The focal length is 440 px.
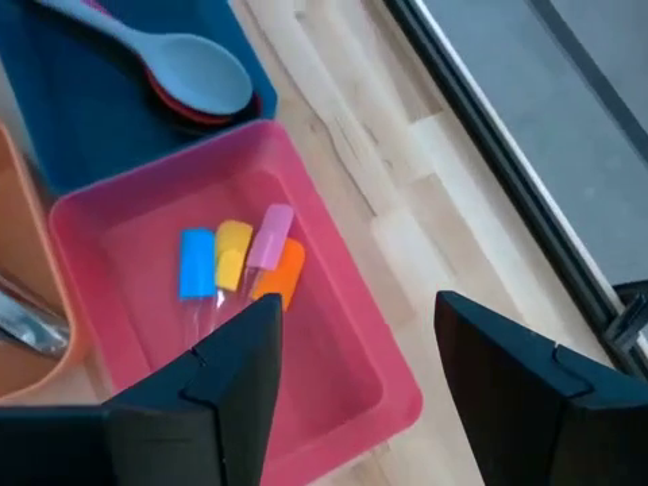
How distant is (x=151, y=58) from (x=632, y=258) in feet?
4.953

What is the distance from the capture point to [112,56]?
1.212 feet

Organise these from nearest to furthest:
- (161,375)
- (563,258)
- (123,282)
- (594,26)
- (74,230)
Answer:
(161,375)
(74,230)
(123,282)
(563,258)
(594,26)

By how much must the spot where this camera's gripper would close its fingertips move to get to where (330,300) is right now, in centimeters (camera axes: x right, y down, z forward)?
(-0.6, 3.2, 27.4)

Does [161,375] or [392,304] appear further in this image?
[392,304]

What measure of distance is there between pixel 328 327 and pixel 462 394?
28.9cm

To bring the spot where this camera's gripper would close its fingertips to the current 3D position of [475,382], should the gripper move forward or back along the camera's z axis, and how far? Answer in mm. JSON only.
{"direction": "back", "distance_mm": 23}

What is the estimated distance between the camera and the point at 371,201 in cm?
41.1

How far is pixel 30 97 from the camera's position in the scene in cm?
36.1

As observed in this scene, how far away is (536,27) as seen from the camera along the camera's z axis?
1.580 m

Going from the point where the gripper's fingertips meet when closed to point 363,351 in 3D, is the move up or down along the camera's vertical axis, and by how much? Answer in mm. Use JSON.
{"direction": "down", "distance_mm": 75}

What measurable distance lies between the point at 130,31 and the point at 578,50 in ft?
5.625

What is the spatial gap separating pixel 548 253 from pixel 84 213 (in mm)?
405

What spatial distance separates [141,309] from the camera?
365 mm

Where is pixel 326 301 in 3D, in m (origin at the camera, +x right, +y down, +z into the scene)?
(0.002, 0.051, 0.383)

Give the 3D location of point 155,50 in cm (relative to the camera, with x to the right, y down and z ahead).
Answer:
(-13.9, -15.9, 36.0)

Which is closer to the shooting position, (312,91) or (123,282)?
(123,282)

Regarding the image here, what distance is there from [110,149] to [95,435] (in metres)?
0.417

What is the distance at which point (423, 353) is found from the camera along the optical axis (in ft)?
1.247

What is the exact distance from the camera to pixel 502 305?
39.8 centimetres

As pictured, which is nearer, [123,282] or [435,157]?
[123,282]

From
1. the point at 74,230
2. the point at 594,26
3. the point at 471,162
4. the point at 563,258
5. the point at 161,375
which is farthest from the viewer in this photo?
the point at 594,26

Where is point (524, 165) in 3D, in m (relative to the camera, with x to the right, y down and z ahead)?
(0.200, -0.077, 0.435)

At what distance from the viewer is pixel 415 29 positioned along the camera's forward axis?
1.486ft

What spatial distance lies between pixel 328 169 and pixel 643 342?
12.72 inches

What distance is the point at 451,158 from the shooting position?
1.415ft

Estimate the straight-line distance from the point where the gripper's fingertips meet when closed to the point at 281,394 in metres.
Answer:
0.276
